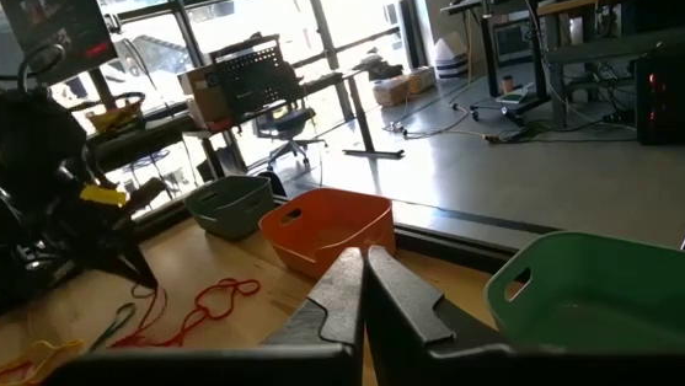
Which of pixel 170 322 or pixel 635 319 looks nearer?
pixel 635 319

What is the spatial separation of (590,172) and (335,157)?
2.181 meters

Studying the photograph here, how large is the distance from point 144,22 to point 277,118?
4.514ft

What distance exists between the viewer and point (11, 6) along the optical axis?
3.700 ft

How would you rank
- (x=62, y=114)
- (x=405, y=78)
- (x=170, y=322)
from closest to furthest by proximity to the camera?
(x=62, y=114)
(x=170, y=322)
(x=405, y=78)

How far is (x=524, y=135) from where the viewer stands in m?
3.001

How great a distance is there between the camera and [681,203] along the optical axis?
5.806ft

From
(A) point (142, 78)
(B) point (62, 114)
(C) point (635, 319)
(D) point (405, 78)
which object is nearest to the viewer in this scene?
(C) point (635, 319)

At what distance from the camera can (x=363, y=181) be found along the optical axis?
3.088 meters

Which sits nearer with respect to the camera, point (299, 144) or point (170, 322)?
point (170, 322)

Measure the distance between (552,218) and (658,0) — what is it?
1.659 m

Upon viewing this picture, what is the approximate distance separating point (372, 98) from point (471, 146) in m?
2.022

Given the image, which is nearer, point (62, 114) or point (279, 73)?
point (62, 114)

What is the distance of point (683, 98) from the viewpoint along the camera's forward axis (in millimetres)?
2169

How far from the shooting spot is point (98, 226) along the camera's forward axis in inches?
16.38

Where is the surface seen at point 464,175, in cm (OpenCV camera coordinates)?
(81.2, -11.9, 268.8)

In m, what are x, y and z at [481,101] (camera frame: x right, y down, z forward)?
(1.322, -0.873, 3.835)

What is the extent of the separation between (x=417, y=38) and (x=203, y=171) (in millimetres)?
3532

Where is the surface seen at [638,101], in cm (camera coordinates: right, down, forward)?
(168.1, -52.0, 229.5)

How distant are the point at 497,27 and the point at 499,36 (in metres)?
0.462

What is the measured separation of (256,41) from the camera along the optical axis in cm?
239.6

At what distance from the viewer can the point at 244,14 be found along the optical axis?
3890 millimetres

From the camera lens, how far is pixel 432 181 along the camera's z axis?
2724 millimetres
